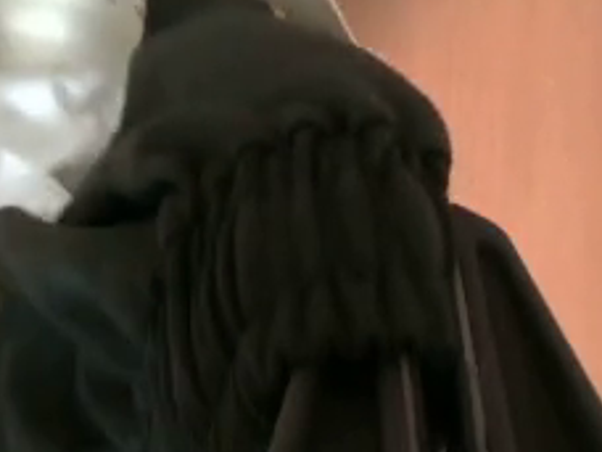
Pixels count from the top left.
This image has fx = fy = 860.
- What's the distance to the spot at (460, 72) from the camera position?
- About 72.8 centimetres
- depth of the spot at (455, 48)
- About 73.0 centimetres
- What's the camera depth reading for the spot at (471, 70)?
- About 73.0 centimetres
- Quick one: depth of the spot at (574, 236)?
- About 72.3 centimetres
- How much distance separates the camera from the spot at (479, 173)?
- About 71.7 centimetres
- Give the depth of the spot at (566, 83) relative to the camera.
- About 73.9 centimetres
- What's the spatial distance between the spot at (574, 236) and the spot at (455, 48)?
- About 19.0 centimetres
